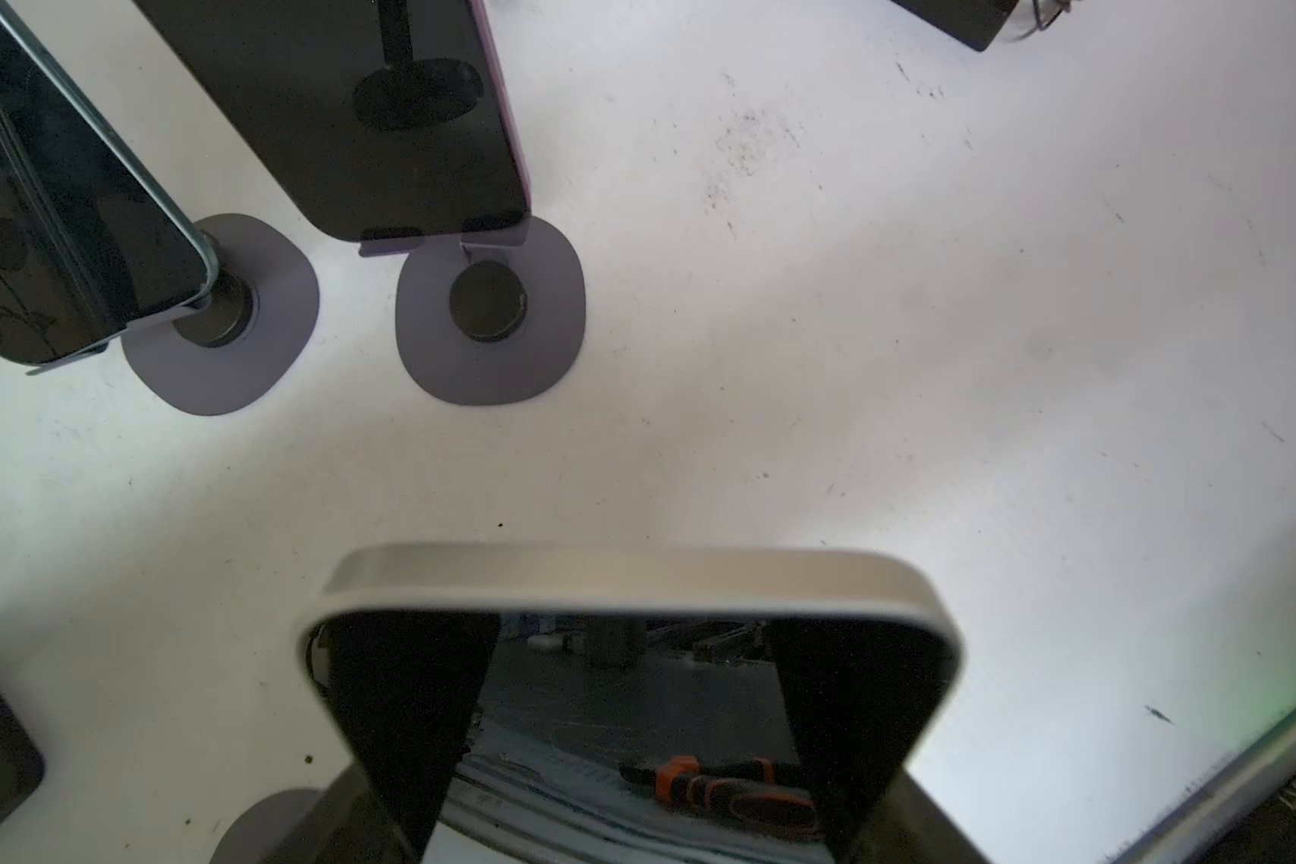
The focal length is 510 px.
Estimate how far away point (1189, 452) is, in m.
0.21
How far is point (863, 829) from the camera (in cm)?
7.1
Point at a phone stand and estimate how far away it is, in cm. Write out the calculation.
Location: (214, 358)
Opposite edges: (171, 404), (283, 236)
Size in pixels = √((283 − 171)² + (404 − 236)²) = 202 px
Actual size ≈ 8.3 cm
Depth = focal length × actual size / size in pixels = 510 × 8.3 / 202 = 21.0 cm
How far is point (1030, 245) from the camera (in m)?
0.22
